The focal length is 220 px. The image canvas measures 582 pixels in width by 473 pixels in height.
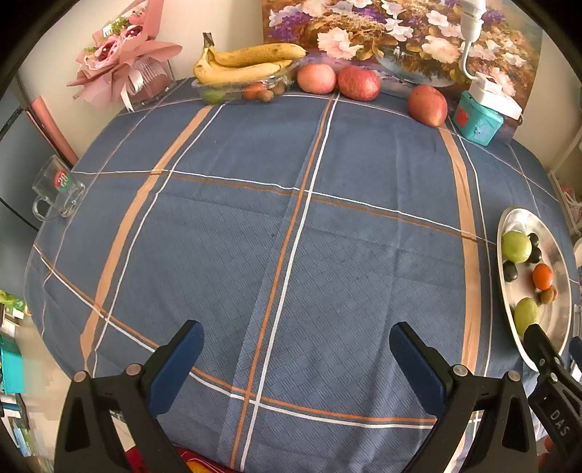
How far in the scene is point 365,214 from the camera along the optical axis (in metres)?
0.22

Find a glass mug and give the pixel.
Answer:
(60, 187)

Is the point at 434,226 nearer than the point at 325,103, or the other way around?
the point at 434,226

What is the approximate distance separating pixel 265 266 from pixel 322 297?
5.9cm

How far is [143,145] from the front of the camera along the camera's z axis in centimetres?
30.6

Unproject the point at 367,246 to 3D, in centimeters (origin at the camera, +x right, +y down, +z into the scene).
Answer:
(7.1, -0.9, 21.0)

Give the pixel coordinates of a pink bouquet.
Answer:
(124, 62)

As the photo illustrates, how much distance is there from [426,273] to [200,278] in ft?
0.73

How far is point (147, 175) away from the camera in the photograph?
26.9 centimetres

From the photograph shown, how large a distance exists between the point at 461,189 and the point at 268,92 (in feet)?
1.10

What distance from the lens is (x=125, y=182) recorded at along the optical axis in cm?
27.1

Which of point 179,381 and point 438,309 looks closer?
point 179,381

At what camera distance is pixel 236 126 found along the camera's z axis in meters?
0.29

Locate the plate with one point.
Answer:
[524,218]

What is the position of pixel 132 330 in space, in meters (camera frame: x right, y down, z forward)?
(-0.172, 0.079, 0.183)

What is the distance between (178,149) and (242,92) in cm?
15.0

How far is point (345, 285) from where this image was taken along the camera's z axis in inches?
7.74

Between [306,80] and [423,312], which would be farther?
[306,80]

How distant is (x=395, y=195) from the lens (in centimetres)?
23.2

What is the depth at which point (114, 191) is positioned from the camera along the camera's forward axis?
26.6 cm
